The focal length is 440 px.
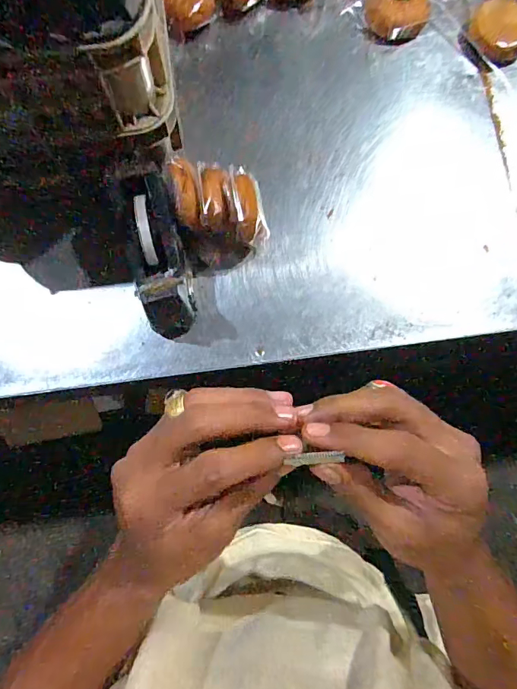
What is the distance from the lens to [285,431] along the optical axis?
24.0 cm

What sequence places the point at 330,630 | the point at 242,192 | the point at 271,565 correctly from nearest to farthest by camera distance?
the point at 330,630, the point at 271,565, the point at 242,192

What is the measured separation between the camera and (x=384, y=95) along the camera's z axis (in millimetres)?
691

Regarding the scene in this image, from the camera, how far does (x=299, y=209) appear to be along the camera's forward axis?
0.659 meters

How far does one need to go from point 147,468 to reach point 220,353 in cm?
39.1

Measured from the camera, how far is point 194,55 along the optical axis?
0.680m

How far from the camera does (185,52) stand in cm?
67.8

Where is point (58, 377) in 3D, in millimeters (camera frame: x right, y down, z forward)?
(-273, 45, 600)

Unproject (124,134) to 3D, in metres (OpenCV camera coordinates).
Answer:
(-0.155, -0.243, 0.498)

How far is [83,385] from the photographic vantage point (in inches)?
23.89

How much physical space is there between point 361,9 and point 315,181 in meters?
0.285

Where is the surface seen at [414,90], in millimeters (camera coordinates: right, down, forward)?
(250, -408, 698)

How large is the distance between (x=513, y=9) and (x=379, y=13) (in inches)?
8.49

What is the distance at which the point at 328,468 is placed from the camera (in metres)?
0.236

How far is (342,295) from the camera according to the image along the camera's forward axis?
2.090 ft

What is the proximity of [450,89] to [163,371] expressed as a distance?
2.070 ft

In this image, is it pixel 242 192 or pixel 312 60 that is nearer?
pixel 242 192

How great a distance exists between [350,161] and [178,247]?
30.4 centimetres

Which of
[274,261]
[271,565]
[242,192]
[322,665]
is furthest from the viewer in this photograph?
[274,261]

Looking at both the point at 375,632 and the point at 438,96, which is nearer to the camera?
the point at 375,632

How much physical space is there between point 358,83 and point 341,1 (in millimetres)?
130

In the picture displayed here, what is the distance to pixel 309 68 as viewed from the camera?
0.691 meters

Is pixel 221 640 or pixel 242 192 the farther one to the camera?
pixel 242 192
